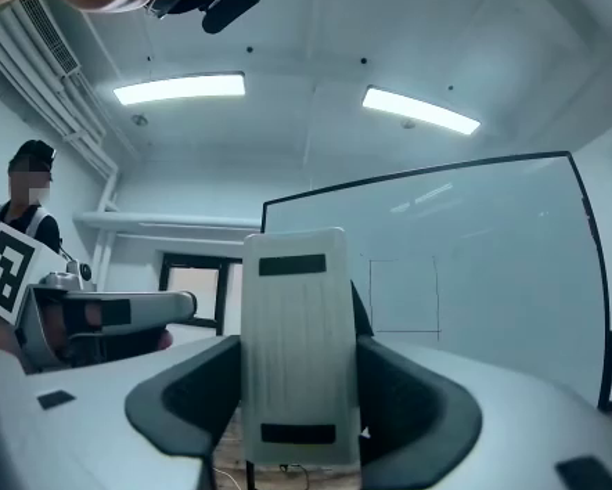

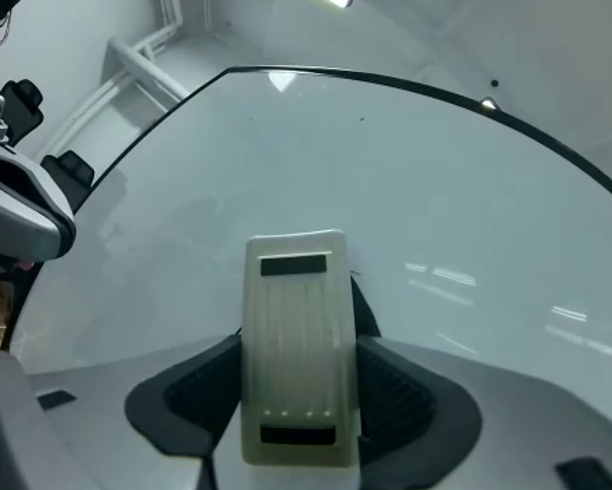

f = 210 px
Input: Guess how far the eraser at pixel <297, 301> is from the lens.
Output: 3.5 inches.
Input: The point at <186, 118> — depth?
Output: 12.0 inches.
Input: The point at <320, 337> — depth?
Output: 3.3 inches.
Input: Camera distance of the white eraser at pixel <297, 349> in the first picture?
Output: 3.3 inches.
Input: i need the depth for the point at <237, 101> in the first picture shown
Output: 73.1 inches.
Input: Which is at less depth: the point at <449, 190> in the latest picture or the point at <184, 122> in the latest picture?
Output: The point at <449, 190> in the latest picture.
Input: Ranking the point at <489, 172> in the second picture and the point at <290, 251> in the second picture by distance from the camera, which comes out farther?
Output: The point at <489, 172> in the second picture.
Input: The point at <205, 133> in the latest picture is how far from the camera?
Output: 10.1 inches.
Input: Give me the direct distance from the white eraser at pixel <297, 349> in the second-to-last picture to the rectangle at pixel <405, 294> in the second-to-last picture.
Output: 22.7 inches.
